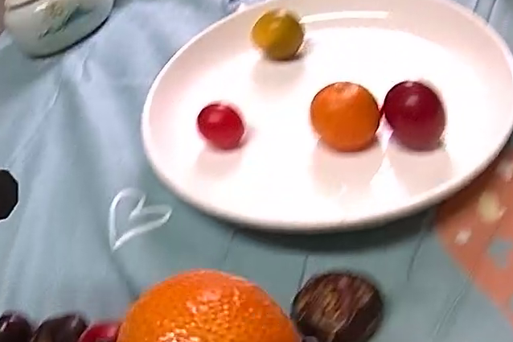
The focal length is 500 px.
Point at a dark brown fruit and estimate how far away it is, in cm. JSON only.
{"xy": [338, 311], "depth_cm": 21.8}
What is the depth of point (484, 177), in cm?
25.2
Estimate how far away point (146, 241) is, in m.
0.307
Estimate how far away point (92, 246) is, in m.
0.321
